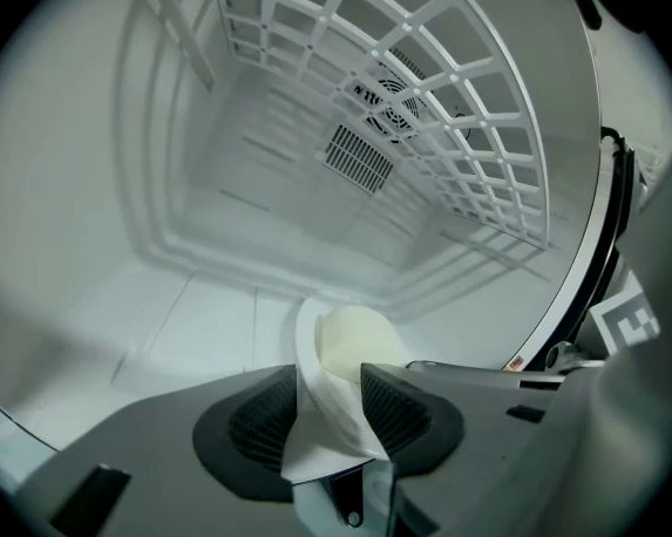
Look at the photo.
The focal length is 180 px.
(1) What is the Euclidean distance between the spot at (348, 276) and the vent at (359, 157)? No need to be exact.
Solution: 157 millimeters
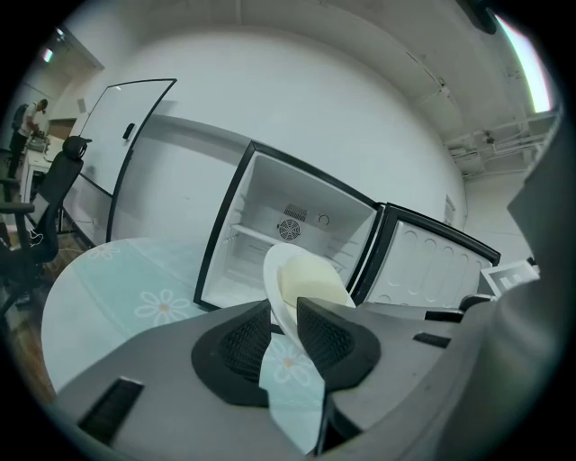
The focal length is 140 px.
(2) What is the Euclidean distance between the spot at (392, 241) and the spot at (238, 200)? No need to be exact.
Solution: 401 millimeters
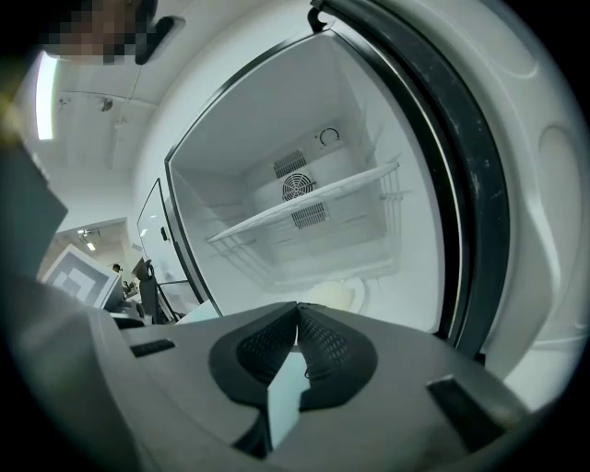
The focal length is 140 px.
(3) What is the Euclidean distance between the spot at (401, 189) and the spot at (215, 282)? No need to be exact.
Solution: 352 millimeters
